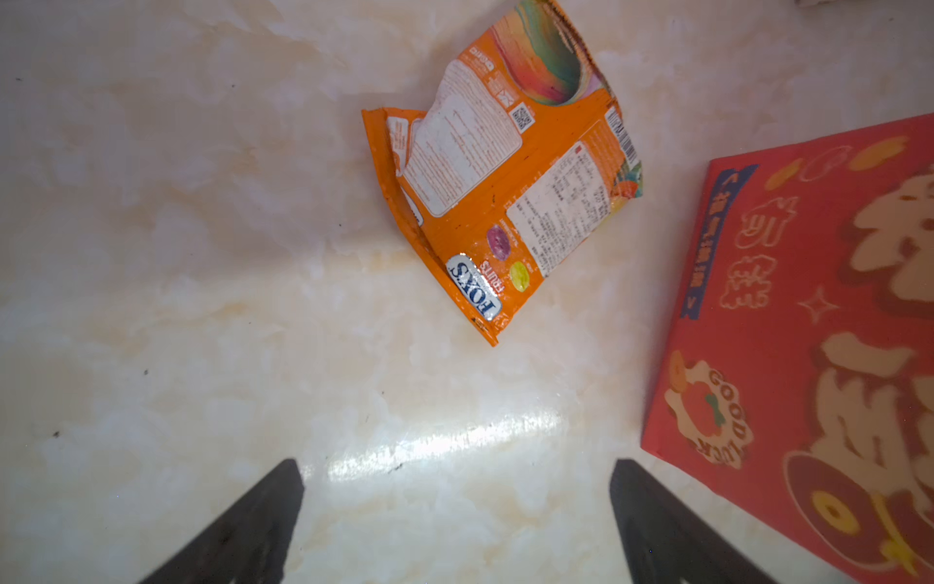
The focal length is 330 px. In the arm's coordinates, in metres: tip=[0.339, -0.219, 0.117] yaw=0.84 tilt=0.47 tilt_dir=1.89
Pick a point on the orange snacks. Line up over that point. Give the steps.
Orange snacks: at (504, 193)
Spot straight below the gripper: (408, 368)
Offset right in the picture ≈ 0.048 m
Offset up in the picture ≈ 0.094 m
Picture right, in the arm's axes = (cos(yaw), sin(yaw)) = (cos(0.84), sin(0.84)) = (0.667, 0.745)
Picture up, in the arm's axes = (-sin(yaw), cos(yaw)) = (-0.745, 0.667)
Move = offset right × picture right + offset up × picture up = 0.048 × (0.667, 0.745) + 0.094 × (-0.745, 0.667) = (-0.038, 0.098) m
Target = tip + move = (0.339, -0.219) + (-0.038, 0.098) = (0.301, -0.121) m
Length of the move = √((-0.038)² + 0.098²) = 0.105 m
Lined up to begin with (within 0.02 m)? 0.105 ≥ 0.02, so no
